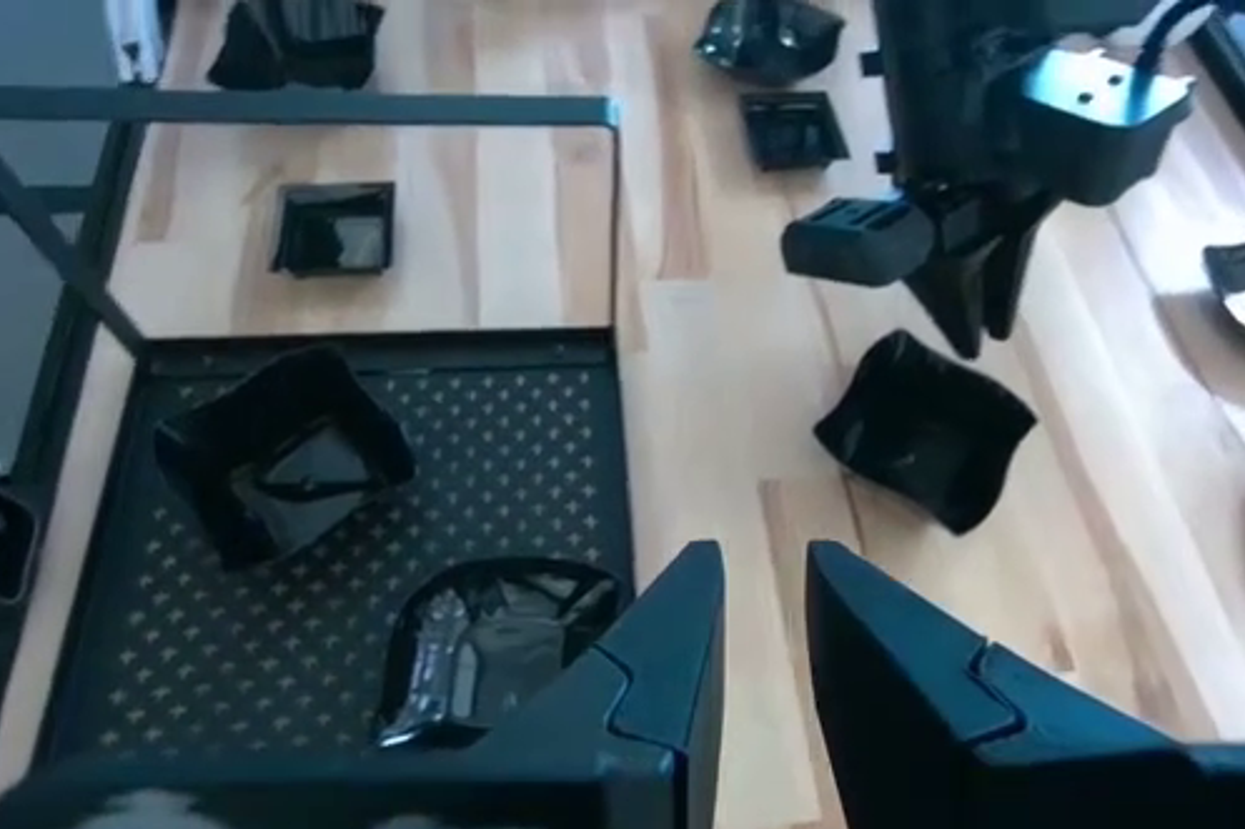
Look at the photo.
Input: What's the depth to the tiny glossy black angular plate at 334,241 (millimetres)? Return JSON.
Output: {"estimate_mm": 437}
Input: Can I get the width of the tiny glossy black angular plate at 334,241 (millimetres)? Return JSON.
Output: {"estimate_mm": 58}
